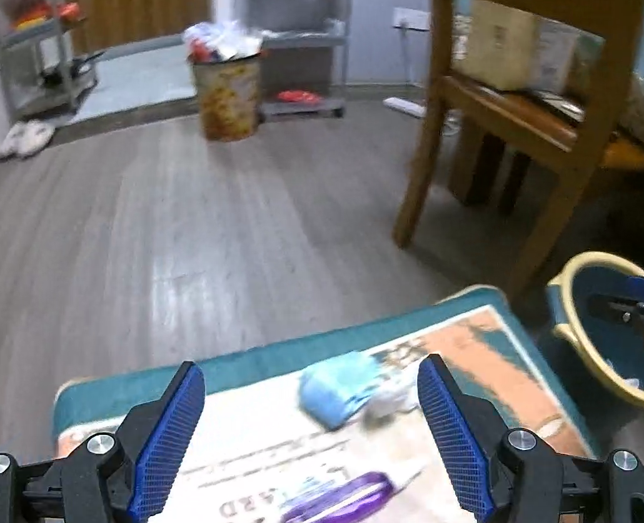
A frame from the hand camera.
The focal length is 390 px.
* **camera depth of the point at (559,317) (mm):** 391
* **camera depth of the point at (54,268) (mm):** 759
* **camera depth of the crumpled pale blue tissue wad at (334,395) (mm):** 312
* **camera depth of the purple plastic wrapper at (337,505) (mm):** 250
* **camera depth of the teal printed floor cushion at (250,481) (mm):** 280
* **camera depth of the point at (5,178) (mm):** 1088
* **the point at (296,3) vs the point at (561,258) nearer:** point at (561,258)
* **measured distance the teal printed floor cushion at (250,481) to the crumpled pale blue tissue wad at (334,395) (mm):** 104
